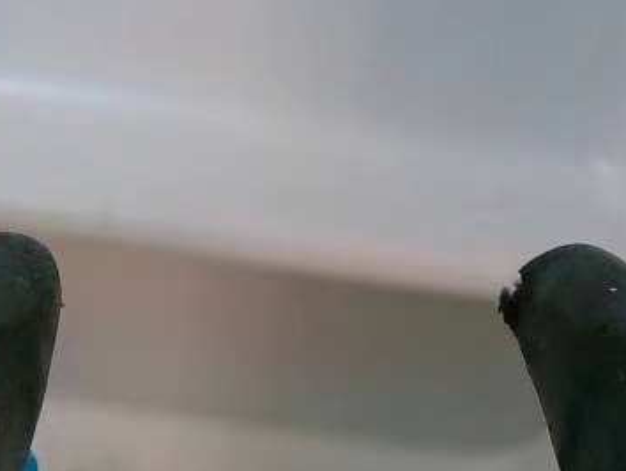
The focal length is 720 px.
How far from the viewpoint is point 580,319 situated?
0.287 ft

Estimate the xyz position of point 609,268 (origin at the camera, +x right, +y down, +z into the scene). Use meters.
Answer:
(0.037, 0.004, 0.094)

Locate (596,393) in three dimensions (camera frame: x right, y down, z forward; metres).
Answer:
(0.032, 0.018, 0.085)

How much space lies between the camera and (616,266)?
95 millimetres

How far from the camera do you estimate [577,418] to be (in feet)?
0.298

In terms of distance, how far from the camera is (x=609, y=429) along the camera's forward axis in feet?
0.272

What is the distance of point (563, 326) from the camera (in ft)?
0.297

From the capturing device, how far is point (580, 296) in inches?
3.53

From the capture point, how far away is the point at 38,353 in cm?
8.2

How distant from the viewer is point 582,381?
0.289ft

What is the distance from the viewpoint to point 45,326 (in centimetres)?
8.4
